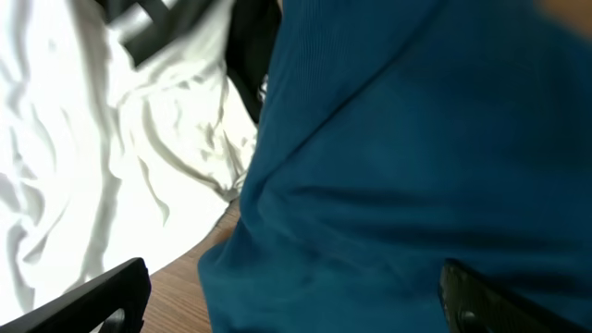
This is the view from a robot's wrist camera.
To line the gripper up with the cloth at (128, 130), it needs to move 0.102m left.
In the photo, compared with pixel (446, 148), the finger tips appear lower.
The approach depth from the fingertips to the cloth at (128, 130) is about 0.101m.
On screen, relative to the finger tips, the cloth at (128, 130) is higher.
